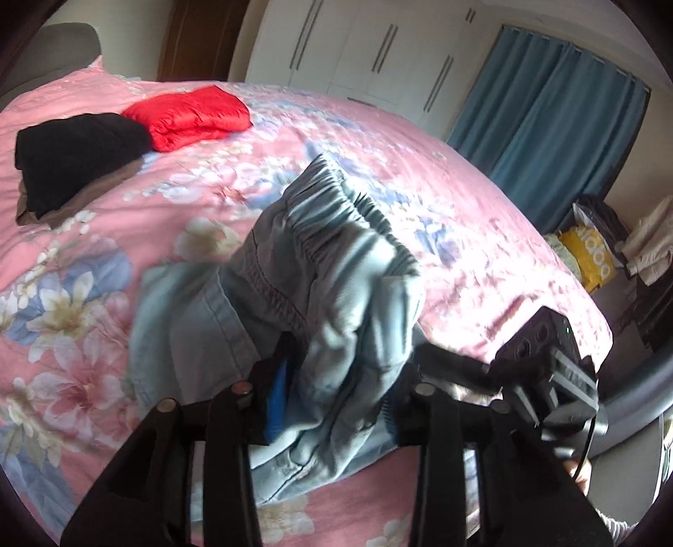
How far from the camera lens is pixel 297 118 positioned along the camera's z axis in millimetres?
624

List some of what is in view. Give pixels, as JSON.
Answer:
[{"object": "light blue pants", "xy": [328, 269]}]

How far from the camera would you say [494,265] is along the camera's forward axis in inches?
17.23

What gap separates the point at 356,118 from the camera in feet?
2.844

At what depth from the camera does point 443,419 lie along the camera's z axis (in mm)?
62

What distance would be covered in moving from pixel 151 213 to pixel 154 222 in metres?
0.020

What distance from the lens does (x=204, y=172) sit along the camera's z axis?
349mm

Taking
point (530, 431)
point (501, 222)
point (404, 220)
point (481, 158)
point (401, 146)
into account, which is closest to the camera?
point (530, 431)

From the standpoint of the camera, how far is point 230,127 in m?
0.428

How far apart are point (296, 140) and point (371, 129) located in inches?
15.75

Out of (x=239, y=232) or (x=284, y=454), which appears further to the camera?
(x=239, y=232)

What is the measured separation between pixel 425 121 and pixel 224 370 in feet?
10.161

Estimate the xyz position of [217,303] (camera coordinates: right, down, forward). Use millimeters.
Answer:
(-86, 20, 171)

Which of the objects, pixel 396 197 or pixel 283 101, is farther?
pixel 283 101

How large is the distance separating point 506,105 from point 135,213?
2.889 meters

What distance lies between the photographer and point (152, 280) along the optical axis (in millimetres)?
191

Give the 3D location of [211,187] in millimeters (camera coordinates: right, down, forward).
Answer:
(-184, -130, 333)

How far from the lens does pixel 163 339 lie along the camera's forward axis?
0.163 metres
